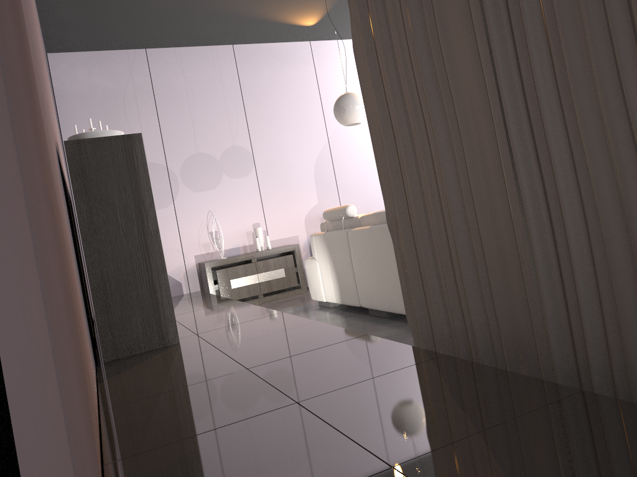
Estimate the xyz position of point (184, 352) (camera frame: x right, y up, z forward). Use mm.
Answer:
(-608, -642, 2500)

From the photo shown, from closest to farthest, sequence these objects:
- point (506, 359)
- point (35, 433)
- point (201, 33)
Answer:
point (35, 433)
point (506, 359)
point (201, 33)

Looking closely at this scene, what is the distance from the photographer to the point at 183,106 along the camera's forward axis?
6219mm

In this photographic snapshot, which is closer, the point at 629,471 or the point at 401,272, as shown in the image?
the point at 629,471

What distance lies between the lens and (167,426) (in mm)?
1509

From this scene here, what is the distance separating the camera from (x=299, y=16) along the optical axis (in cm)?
601

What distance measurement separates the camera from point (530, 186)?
148cm

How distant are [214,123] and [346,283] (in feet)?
9.57

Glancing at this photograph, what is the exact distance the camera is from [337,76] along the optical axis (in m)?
7.00

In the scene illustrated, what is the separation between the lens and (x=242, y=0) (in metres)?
5.33

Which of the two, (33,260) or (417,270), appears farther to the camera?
(417,270)

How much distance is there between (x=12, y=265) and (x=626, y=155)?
1216 millimetres

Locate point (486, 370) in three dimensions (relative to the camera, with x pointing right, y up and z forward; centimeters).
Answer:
(45, -43, 148)

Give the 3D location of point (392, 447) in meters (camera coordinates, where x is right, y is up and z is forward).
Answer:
(0.15, -0.48, 1.12)

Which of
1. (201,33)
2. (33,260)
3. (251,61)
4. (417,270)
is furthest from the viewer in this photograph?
(251,61)

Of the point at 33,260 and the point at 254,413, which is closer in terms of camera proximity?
the point at 33,260

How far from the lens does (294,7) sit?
5.72 m

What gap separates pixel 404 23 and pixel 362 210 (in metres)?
5.14

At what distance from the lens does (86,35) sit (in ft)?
17.9

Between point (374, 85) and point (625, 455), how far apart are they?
151 cm

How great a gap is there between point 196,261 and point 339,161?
217 cm

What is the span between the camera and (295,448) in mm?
1200

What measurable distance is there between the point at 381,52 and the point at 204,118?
4578 millimetres
